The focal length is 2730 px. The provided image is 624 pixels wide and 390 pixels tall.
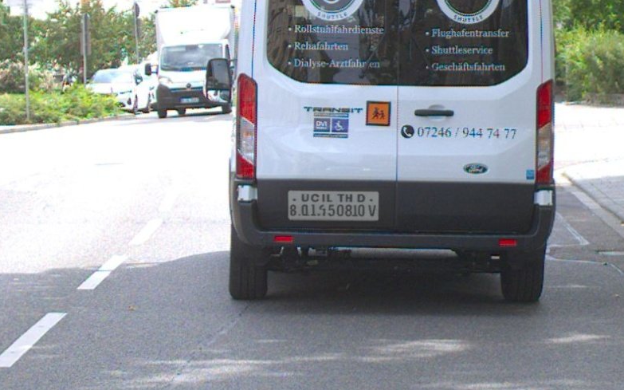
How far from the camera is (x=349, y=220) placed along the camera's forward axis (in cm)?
1594

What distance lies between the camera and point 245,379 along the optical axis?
13.2 metres

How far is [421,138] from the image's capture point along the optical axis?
16.0 meters

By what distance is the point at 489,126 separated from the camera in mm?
15983

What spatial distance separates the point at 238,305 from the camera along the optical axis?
55.4 ft

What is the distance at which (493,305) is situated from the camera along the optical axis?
17.2 m

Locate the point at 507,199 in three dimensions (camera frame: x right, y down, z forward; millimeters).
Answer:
(1144, 30, 15969)

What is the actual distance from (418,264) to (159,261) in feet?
12.2

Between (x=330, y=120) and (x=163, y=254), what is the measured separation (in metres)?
4.91

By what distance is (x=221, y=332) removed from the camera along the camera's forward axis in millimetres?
15384

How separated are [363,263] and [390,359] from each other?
3.01m

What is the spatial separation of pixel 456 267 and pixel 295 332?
1982mm

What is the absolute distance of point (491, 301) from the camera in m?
17.2

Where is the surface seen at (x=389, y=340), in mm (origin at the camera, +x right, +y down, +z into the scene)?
(424, 786, 14942)

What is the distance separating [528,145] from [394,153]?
2.58 feet

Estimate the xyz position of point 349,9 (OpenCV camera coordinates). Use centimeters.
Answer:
(22, -108, 1596)

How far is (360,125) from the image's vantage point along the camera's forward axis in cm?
1592

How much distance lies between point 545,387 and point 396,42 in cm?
344
